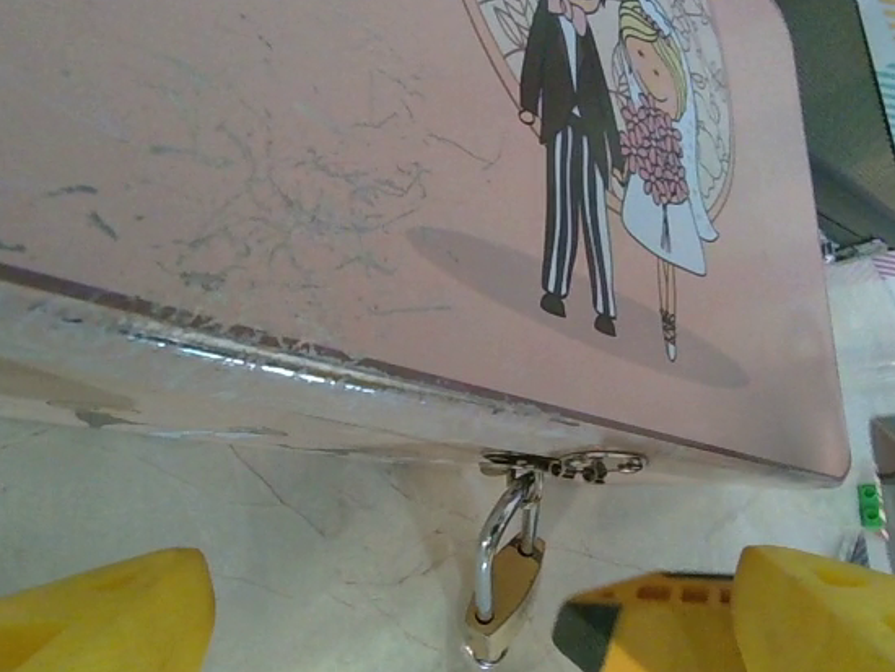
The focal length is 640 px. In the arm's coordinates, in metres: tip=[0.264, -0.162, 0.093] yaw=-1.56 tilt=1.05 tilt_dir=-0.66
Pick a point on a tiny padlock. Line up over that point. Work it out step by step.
Tiny padlock: pixel (505, 575)
Spot straight below the gripper: (221, 568)
Gap right in the picture ≈ 0.069 m
Gap up in the picture ≈ -0.004 m
Picture right, in the arm's axes = (cos(yaw), sin(yaw)) = (cos(-1.56), sin(-1.56)) = (0.011, -1.000)
Picture up, in the arm's axes = (-sin(yaw), cos(yaw)) = (1.000, 0.011)
Move = gap right × picture right + gap up × picture up = 0.069 × (0.011, -1.000) + (-0.004) × (1.000, 0.011) = (-0.003, -0.069) m
Target = tip + move = (0.264, -0.162) + (-0.003, -0.069) = (0.261, -0.231) m
Length of the move = √((-0.003)² + (-0.069)²) = 0.069 m
Lined up already (within 0.02 m)? 0.069 ≥ 0.02, so no
